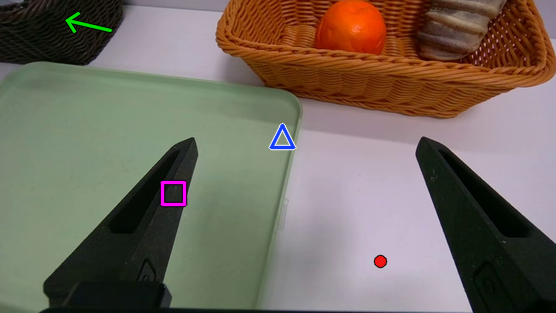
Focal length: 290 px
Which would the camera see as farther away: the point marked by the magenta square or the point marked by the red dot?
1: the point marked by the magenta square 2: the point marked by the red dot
2
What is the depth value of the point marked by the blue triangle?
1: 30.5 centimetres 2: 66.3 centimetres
1
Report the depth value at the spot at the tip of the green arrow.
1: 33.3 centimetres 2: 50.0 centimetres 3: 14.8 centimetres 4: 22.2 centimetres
1
